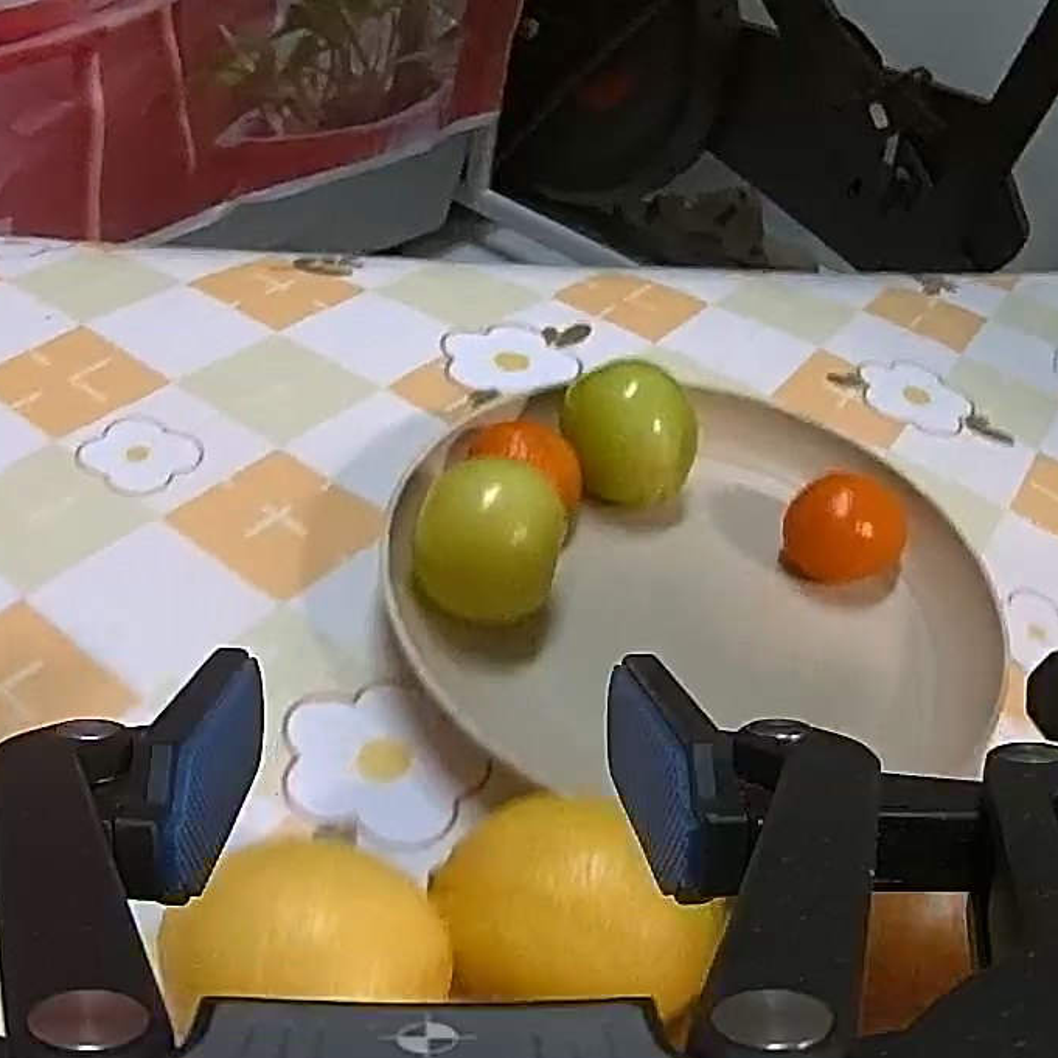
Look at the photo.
A gripper closing on the green fruit @ x=628, y=415 needs an opening of about 41 mm.
Between the lemon @ x=550, y=906 and the green fruit @ x=628, y=415, the one more in the foreground is the lemon.
Comparing the beige plate @ x=897, y=661 and the exercise bike @ x=637, y=58, the more distant object is the exercise bike.
